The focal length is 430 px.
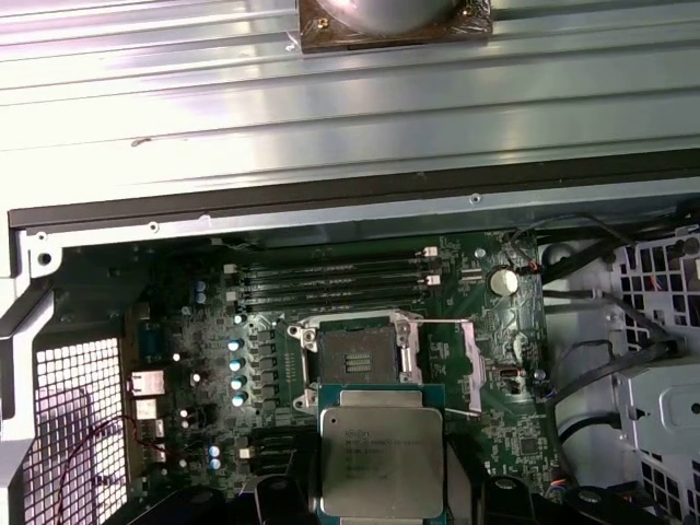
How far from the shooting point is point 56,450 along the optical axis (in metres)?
0.229

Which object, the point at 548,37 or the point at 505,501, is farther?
the point at 548,37

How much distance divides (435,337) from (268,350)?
0.413 ft

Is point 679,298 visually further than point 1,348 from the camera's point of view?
Yes

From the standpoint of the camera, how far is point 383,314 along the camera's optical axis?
327 mm

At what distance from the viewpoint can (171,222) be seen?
184 millimetres

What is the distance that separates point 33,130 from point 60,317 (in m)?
0.250

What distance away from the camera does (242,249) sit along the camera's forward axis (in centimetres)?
33.0

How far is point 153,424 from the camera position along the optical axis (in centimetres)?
31.3

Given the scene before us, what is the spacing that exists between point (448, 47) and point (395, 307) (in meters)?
0.226

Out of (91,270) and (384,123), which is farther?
(384,123)

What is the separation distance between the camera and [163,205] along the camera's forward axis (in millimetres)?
184

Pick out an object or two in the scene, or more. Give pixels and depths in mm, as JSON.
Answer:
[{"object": "board", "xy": [491, 436], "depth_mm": 321}]

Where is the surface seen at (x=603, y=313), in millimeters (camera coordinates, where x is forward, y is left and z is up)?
(337, -199, -35)

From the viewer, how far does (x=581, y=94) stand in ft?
1.170

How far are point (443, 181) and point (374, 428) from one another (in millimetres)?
102

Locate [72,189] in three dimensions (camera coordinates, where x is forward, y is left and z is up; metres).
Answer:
(0.372, 0.241, 0.068)

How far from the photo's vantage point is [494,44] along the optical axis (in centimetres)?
36.2
